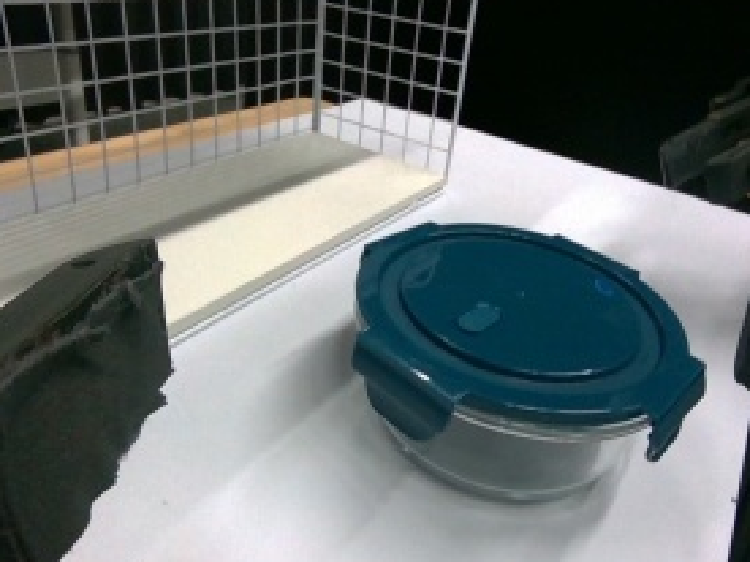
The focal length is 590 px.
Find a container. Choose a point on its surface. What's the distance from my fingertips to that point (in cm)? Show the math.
Where the fingertips would meet: pixel (447, 283), depth ≈ 11.4 cm
Container: pixel (520, 327), depth ≈ 24.7 cm
Ahead = object depth − fingertip depth = 24.7 − 11.4 = 13.3 cm
Right of the fingertips ≈ 4.2 cm
Down from the fingertips ≈ 2.7 cm
Total distance = √(ahead² + right² + down²) = √(13.3² + 4.2² + 2.7²) = 14.2 cm
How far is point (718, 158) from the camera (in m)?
0.288
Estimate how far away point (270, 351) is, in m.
0.317
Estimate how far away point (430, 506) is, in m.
0.245
